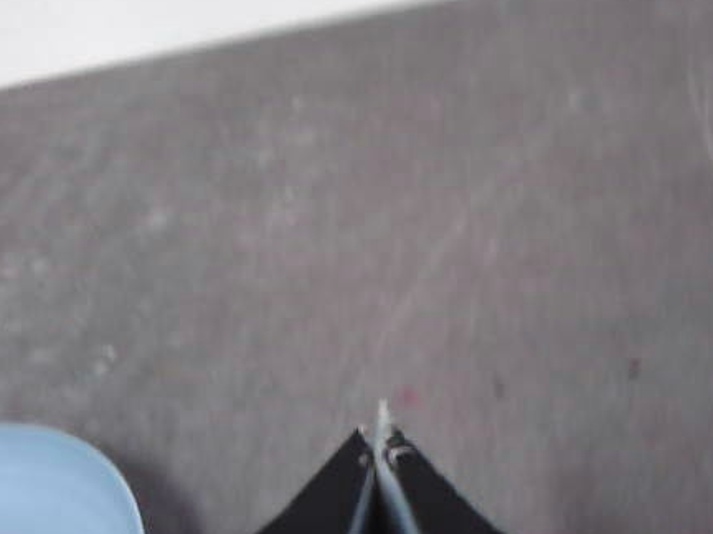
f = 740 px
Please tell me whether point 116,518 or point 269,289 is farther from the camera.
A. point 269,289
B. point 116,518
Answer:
A.
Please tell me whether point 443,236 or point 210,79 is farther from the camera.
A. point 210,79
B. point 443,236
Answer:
A.
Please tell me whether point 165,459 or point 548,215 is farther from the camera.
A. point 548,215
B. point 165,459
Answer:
A.
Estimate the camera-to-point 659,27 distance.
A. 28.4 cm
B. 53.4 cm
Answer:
B.
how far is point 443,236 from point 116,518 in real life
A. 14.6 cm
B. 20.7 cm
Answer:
B.
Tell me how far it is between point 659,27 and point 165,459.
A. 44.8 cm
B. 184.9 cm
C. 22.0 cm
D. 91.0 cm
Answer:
A.
